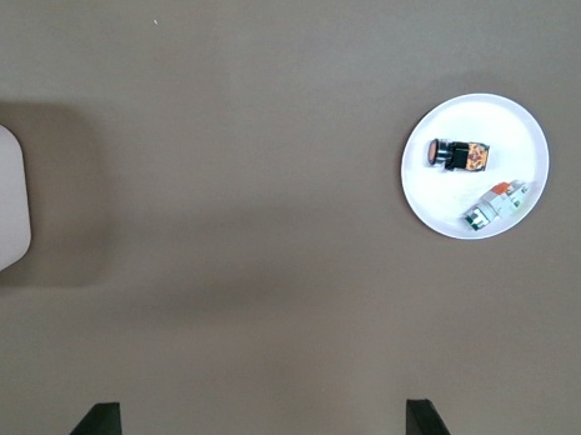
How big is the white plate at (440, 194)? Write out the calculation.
Physical span ≈ 18.5 cm
Edge pixels: (407, 200), (543, 132)
Span in pixels = sqrt((543 - 407)^2 + (200 - 132)^2) = 152 px
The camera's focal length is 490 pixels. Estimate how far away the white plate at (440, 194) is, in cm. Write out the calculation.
Depth = focal length * physical span / span in pixels = 490 * 18.5 / 152 = 59.6 cm
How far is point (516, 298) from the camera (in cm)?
66.5
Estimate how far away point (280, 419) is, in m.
0.73
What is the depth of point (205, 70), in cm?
61.9
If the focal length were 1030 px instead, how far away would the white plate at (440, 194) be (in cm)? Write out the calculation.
Depth = focal length * physical span / span in pixels = 1030 * 18.5 / 152 = 125.4 cm
